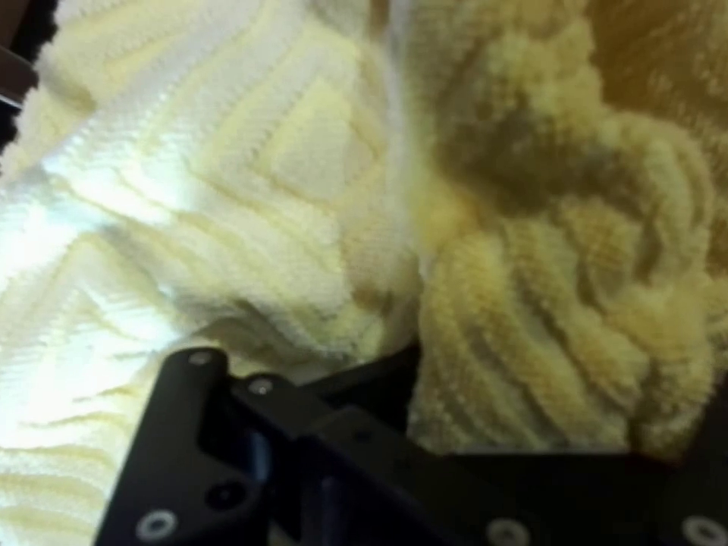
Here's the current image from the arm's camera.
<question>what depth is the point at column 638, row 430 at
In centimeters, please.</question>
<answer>9.8 cm</answer>
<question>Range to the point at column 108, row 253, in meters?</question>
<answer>0.126 m</answer>
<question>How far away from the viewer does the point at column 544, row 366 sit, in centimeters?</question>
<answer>9.8 cm</answer>
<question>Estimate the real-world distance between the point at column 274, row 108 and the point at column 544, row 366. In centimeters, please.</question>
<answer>7.9 cm</answer>
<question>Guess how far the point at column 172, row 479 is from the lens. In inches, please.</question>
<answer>3.5 in</answer>
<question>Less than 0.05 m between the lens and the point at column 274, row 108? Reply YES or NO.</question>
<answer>NO</answer>
